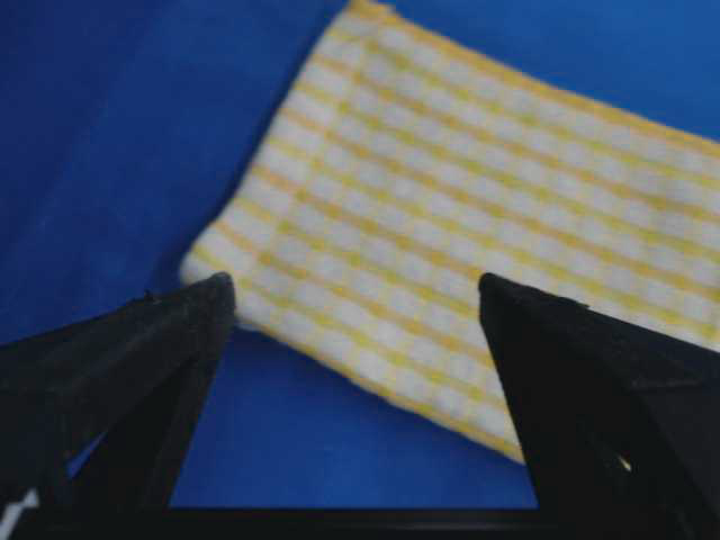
Q1. Give the pixel coordinates of the towel. If something is missing from the image, reply 'missing'.
A1. (473, 191)

